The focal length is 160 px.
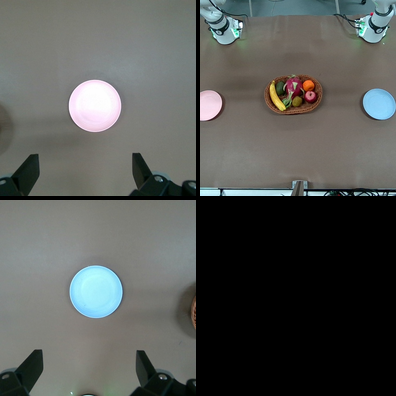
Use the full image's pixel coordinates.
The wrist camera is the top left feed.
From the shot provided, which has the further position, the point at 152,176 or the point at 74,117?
the point at 74,117

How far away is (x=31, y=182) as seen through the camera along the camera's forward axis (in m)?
0.130

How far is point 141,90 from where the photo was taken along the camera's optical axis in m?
0.621

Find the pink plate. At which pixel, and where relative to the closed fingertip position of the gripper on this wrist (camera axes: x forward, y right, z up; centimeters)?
(94, 105), offset (45.0, -0.1, 3.1)

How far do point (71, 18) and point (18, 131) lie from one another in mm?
487

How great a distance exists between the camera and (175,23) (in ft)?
1.997

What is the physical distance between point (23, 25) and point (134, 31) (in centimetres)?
42.7

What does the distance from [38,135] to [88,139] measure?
200 millimetres

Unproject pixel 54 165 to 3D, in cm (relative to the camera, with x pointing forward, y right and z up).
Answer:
(63.0, -17.4, -27.4)

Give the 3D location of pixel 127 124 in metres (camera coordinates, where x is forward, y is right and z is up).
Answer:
(0.626, 0.115, -0.104)

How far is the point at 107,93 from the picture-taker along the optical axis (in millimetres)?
612

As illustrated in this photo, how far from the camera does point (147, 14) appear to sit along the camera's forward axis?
60.5cm

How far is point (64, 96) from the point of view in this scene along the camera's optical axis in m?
0.616

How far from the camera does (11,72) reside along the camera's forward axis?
1.992ft

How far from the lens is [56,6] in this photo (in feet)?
1.958

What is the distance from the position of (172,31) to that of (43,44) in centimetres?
50.0
